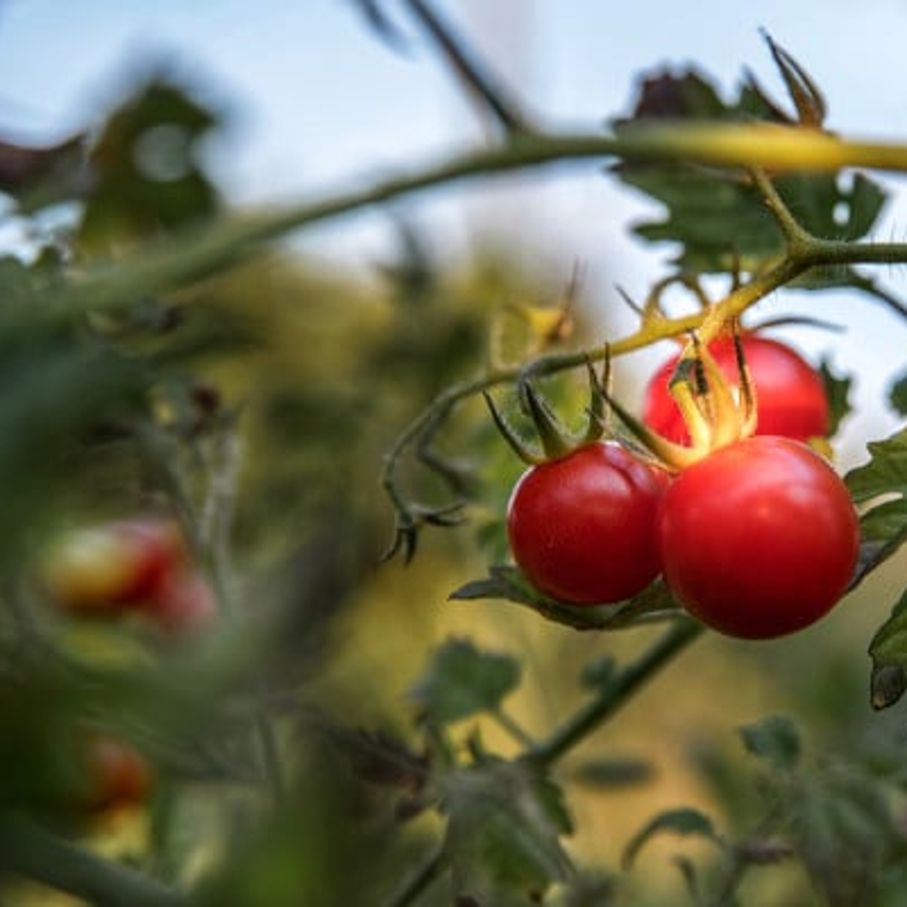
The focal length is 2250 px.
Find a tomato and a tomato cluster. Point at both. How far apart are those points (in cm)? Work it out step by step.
Tomato: at (758, 538), depth ≈ 29.4 cm
Tomato cluster: at (699, 513), depth ≈ 29.8 cm
Gap across the image ≈ 0.8 cm
Depth gap = 29.8 − 29.4 = 0.4 cm
Distance = √(gap across the image² + depth gap²) = √(0.8² + 0.4²) = 0.9 cm
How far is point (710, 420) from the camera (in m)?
0.315
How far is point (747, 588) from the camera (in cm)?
29.6
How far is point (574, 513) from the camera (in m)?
0.307
